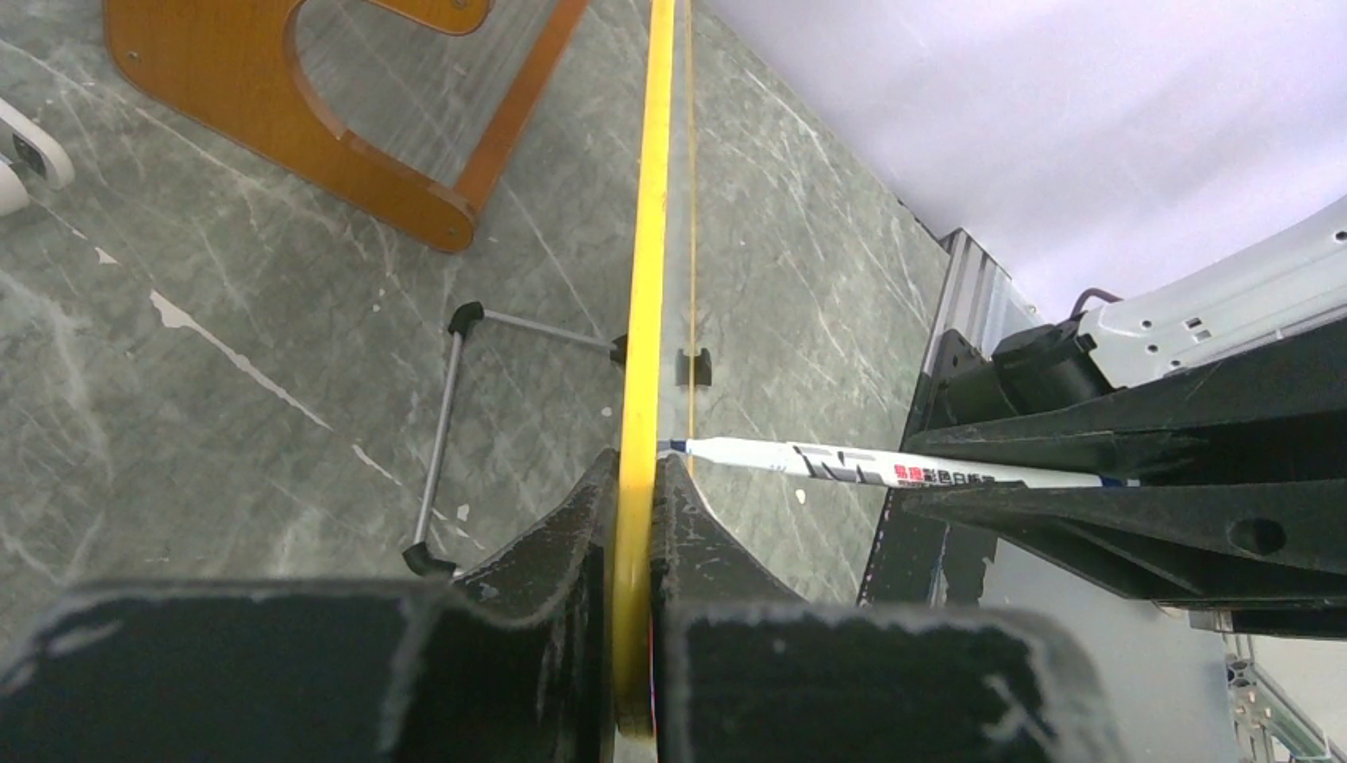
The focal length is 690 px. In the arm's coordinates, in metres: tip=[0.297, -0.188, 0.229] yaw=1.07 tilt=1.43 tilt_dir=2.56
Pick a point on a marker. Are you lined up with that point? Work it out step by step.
Marker: at (888, 464)
Spot straight below the gripper: (402, 627)
Error right in the picture ≈ 0.083 m
Error up in the picture ≈ 0.021 m
Picture right, in the arm's axes = (cos(yaw), sin(yaw)) = (cos(1.07), sin(1.07)) = (0.480, 0.877)
Picture up, in the arm's axes = (-sin(yaw), cos(yaw)) = (-0.877, 0.480)
Move = error right × picture right + error up × picture up = 0.083 × (0.480, 0.877) + 0.021 × (-0.877, 0.480) = (0.021, 0.083) m
Target = tip + move = (0.297, -0.188) + (0.021, 0.083) = (0.318, -0.105) m
Distance to move = √(0.021² + 0.083²) = 0.086 m
Lined up (within 0.02 m)? 0.086 ≥ 0.02, so no
